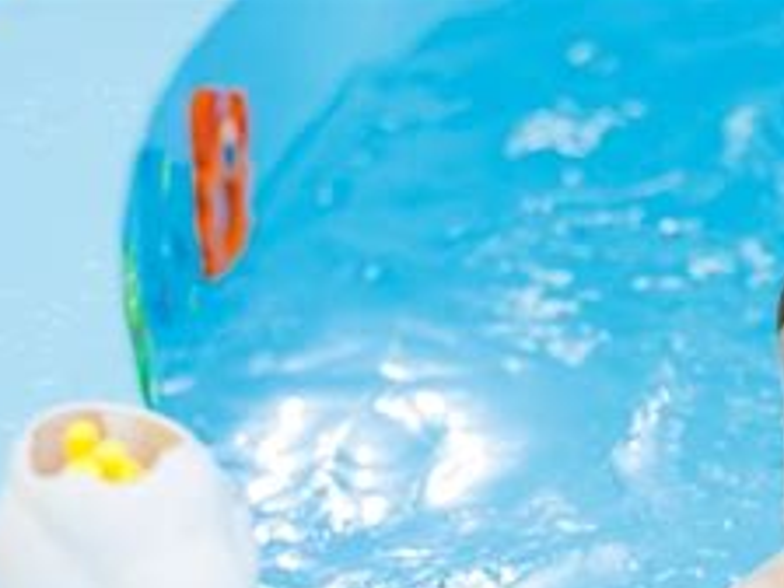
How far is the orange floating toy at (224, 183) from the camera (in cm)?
211.7
